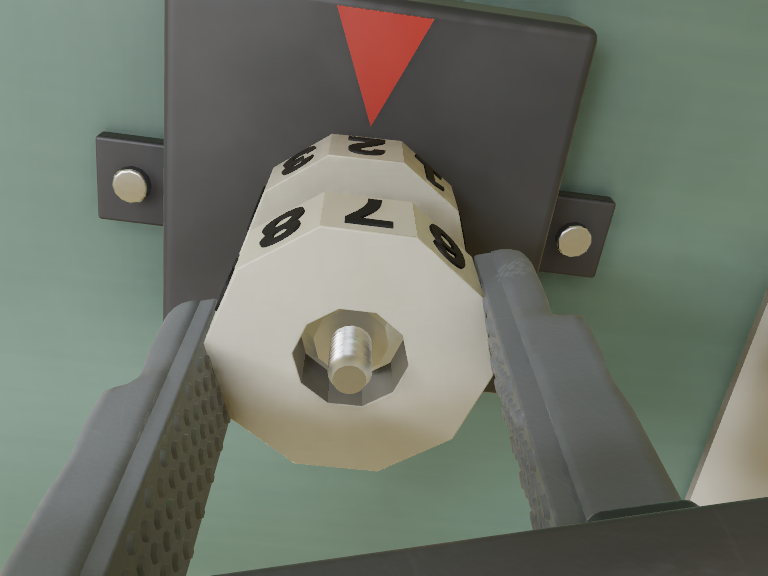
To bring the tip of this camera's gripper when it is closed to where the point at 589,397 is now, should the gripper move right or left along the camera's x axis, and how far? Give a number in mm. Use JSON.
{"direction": "right", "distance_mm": 34}

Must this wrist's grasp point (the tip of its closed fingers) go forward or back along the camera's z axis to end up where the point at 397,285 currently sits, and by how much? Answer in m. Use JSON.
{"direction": "back", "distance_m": 0.022}

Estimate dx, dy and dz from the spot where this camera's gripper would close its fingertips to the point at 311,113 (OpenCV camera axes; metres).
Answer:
(-0.011, -0.048, 0.023)

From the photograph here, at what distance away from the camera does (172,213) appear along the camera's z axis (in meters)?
0.186

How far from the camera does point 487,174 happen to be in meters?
0.183

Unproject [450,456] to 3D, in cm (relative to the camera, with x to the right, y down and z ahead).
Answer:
(2.3, 5.8, 25.3)

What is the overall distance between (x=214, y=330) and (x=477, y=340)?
4.8cm

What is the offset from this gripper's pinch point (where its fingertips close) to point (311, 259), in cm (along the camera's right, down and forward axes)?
(-0.6, -1.1, -2.5)

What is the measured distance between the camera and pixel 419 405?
0.466 ft

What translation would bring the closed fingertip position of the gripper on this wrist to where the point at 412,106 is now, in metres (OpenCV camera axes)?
(0.013, -0.049, 0.023)

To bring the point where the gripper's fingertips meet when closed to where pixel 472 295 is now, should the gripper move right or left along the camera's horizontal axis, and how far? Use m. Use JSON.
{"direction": "right", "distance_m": 0.022}

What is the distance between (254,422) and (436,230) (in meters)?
0.051

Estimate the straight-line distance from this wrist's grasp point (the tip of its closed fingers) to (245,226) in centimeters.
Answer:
5.1

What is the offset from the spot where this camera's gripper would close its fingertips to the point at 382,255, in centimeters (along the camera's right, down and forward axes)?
(0.6, -1.2, -2.5)

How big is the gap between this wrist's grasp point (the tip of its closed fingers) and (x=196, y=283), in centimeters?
6.1

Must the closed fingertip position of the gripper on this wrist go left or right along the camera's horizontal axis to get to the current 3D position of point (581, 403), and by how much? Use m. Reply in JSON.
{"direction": "right", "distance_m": 0.033}

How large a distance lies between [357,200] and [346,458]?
0.052 metres

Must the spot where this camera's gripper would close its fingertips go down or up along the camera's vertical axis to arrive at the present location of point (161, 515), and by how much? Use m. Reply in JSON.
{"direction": "down", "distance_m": 0.026}

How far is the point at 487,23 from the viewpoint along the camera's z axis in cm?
16.7

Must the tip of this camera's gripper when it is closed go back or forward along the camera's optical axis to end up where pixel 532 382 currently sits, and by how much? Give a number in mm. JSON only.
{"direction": "back", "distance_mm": 48}
